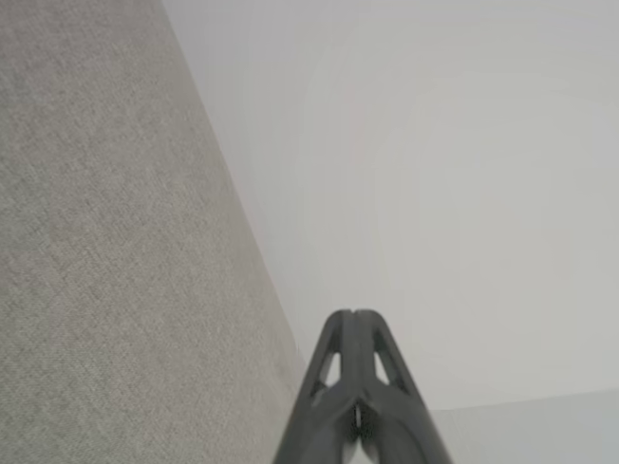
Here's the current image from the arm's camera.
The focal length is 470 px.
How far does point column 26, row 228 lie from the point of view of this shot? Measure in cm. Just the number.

19.0

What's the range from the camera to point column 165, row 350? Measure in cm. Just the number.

25.8

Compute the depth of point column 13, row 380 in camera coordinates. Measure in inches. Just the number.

6.7

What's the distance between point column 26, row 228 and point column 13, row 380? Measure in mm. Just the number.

58

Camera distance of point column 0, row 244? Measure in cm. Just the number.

17.7

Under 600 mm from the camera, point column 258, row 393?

Yes.

